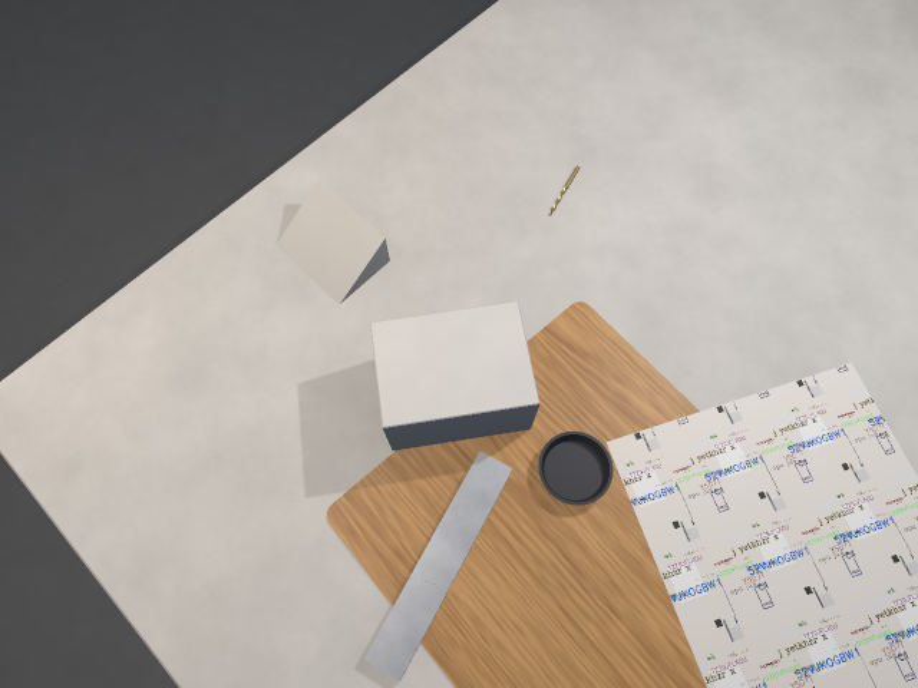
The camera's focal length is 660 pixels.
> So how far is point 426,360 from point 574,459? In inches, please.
5.4
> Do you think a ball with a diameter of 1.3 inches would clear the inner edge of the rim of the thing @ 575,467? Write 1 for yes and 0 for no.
1
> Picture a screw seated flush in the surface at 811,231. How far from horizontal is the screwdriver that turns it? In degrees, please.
90
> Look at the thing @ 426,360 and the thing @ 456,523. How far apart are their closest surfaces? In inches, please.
0.5
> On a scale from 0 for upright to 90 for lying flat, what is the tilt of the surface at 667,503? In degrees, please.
90
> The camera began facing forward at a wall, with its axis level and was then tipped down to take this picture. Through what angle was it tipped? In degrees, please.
68
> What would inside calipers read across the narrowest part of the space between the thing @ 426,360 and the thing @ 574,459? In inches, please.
0.7
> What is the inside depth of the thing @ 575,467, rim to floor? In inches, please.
0.4
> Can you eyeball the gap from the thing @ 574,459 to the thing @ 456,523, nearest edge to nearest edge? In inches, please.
0.7
